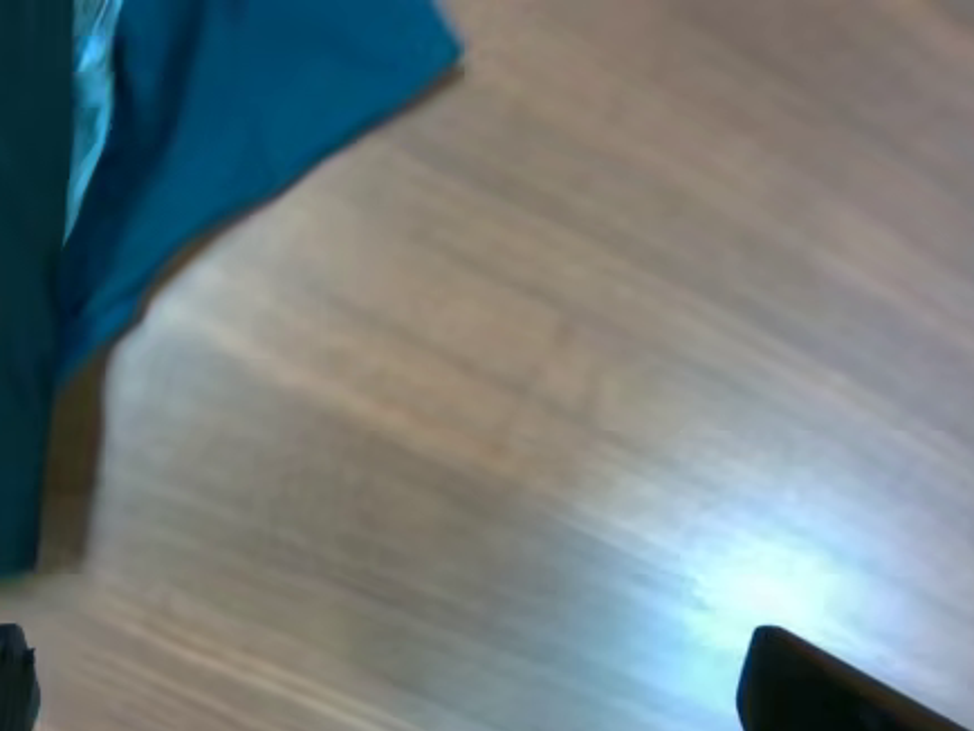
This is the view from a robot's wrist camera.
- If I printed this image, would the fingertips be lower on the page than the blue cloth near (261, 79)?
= yes
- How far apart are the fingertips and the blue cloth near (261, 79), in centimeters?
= 33.2
